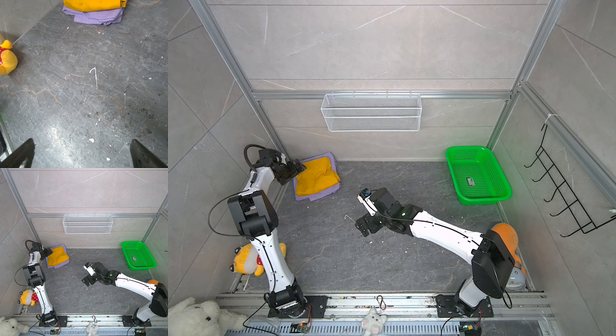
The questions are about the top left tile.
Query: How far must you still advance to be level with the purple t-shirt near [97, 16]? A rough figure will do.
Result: Roughly 13 in.
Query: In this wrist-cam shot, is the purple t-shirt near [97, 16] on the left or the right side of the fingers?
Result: Right.
